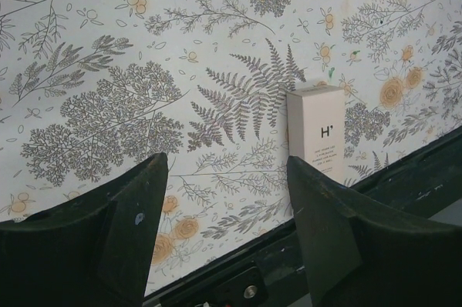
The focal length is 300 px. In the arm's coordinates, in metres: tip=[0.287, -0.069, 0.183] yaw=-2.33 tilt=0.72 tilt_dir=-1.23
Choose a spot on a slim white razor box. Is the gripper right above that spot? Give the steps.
Slim white razor box: pixel (316, 131)
Where the gripper would land: (165, 104)
Offset right in the picture ~ 0.156 m
Offset up in the picture ~ -0.032 m
Picture right, in the arm's axes = (cos(yaw), sin(yaw)) = (cos(-2.33), sin(-2.33)) = (-0.688, -0.725)
Picture up, in the arm's axes = (-sin(yaw), cos(yaw)) = (0.725, -0.688)
Move = offset right * picture right + offset up * picture up = 0.156 * (-0.688, -0.725) + (-0.032) * (0.725, -0.688) = (-0.131, -0.091) m
Target = tip + move = (0.287, -0.069) + (-0.131, -0.091) = (0.156, -0.160) m
Length of the move = sqrt((-0.131)**2 + (-0.091)**2) = 0.160 m
Lined up (within 0.02 m)? 0.160 >= 0.02, so no
